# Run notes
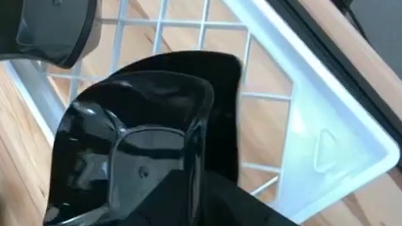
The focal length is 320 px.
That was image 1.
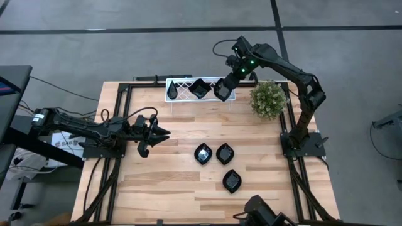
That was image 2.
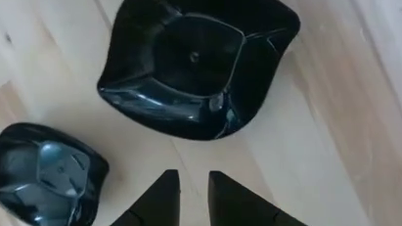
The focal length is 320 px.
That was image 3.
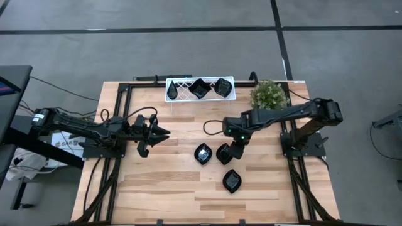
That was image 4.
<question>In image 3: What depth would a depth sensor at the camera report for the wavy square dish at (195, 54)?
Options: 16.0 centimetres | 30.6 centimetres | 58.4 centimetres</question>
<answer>16.0 centimetres</answer>
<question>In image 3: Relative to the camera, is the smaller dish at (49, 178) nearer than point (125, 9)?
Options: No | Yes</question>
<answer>No</answer>
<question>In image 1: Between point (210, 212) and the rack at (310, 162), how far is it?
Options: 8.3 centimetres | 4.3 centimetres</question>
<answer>8.3 centimetres</answer>
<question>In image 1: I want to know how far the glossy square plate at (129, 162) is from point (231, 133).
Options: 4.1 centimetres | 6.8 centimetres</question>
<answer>4.1 centimetres</answer>
